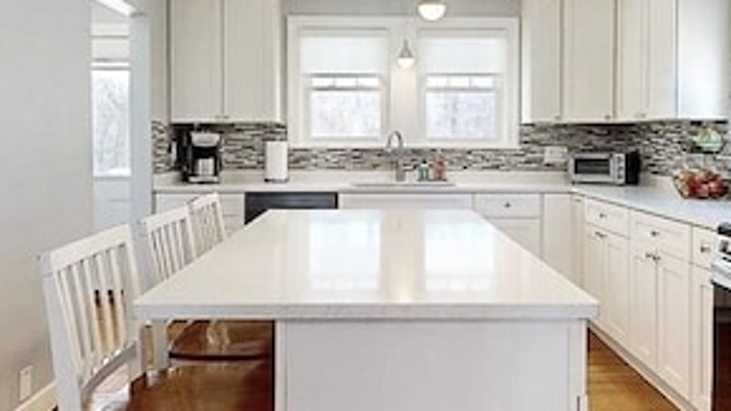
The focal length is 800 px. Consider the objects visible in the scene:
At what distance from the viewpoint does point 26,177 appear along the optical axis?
3.20 metres

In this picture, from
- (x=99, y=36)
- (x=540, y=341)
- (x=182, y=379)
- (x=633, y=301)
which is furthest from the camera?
(x=99, y=36)

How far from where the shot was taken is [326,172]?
5.73m

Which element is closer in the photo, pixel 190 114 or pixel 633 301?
pixel 633 301

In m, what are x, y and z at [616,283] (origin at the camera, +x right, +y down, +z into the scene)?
(1.30, 0.40, 4.14)

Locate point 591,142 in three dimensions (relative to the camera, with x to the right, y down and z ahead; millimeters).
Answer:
(1604, -455, 5598)

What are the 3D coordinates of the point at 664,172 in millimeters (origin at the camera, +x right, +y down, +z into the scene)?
(1852, -210, 4888)

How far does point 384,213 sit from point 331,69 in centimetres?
272

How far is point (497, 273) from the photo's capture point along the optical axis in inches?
74.2

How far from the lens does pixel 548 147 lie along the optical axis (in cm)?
567

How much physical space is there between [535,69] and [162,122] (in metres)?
2.49

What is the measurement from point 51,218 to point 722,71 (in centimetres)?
330

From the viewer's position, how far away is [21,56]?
312 cm

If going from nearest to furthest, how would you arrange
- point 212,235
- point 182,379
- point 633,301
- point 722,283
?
point 182,379 < point 722,283 < point 212,235 < point 633,301

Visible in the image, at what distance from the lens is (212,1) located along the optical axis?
5262mm

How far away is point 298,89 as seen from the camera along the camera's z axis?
5.67m

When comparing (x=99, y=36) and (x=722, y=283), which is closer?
(x=722, y=283)

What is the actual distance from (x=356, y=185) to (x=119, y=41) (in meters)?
2.54

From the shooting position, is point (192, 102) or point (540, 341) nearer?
point (540, 341)

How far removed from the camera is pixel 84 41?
12.2 feet

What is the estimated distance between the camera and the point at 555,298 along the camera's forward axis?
63.1 inches

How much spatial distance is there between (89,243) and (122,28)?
15.9 ft

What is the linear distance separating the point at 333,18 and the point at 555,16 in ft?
5.09
